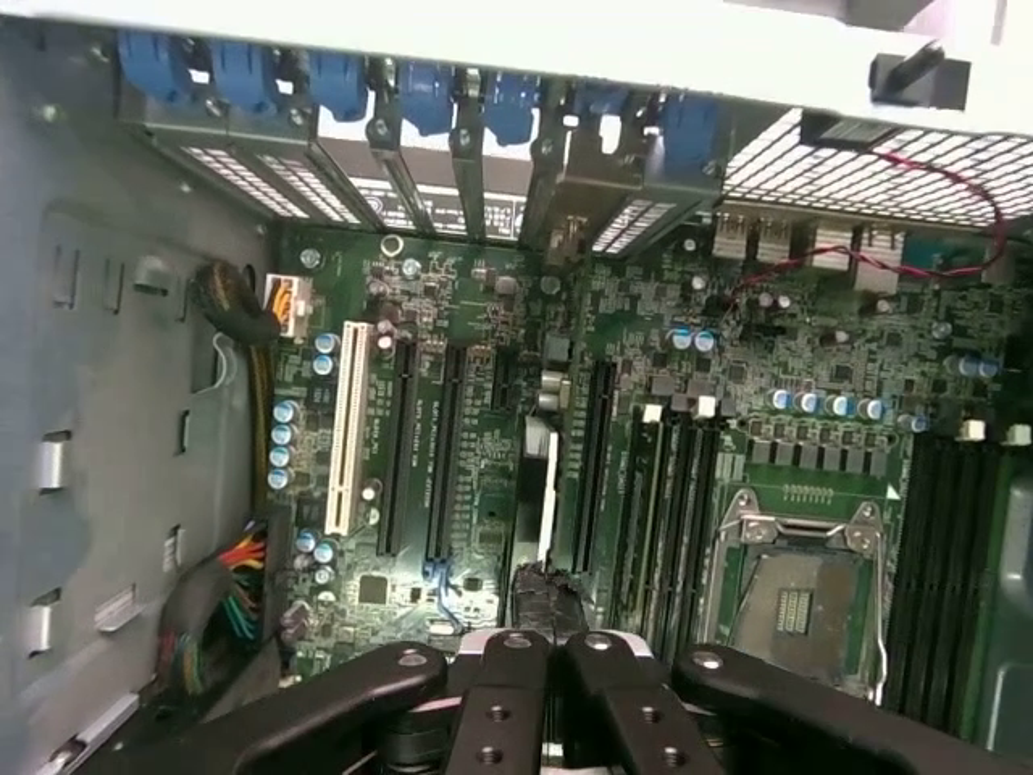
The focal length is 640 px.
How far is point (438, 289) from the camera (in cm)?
26.4
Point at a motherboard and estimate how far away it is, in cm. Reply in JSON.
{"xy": [657, 427], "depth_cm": 24.3}
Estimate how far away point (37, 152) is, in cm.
13.0
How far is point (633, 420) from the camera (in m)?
0.27
